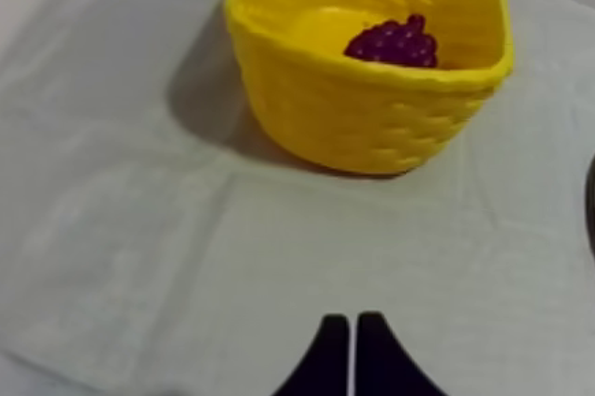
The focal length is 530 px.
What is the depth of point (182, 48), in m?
0.449
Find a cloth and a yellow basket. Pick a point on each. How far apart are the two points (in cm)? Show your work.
Cloth: at (88, 219), depth ~ 34.0 cm
Yellow basket: at (360, 124), depth ~ 33.1 cm
Offset across the image ~ 19.8 cm
Depth offset = 34.0 - 33.1 = 0.9 cm
Distance = sqrt(offset across the image**2 + depth offset**2) = sqrt(19.8**2 + 0.9**2) = 19.8 cm
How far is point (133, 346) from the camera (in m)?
0.293
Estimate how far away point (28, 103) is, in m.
0.392
